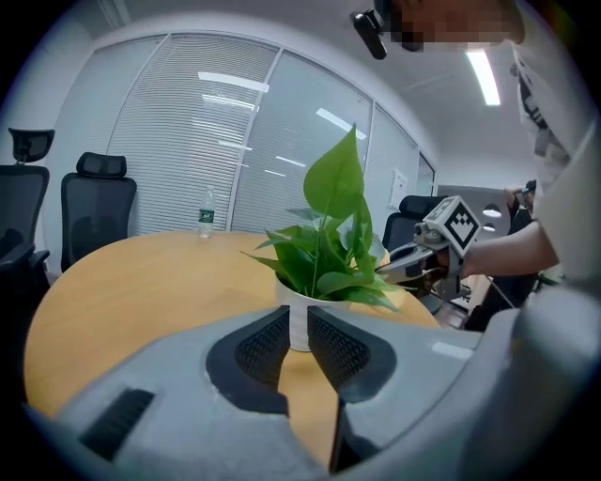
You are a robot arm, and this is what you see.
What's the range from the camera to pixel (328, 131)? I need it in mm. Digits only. 1051
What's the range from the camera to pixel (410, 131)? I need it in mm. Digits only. 1564
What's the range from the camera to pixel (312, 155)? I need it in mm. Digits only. 1045
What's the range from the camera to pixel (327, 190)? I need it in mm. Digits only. 132
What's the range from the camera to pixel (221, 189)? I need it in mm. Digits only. 845
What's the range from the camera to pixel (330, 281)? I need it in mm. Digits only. 140
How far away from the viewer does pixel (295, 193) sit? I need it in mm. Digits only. 1058
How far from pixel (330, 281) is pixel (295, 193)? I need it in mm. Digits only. 999
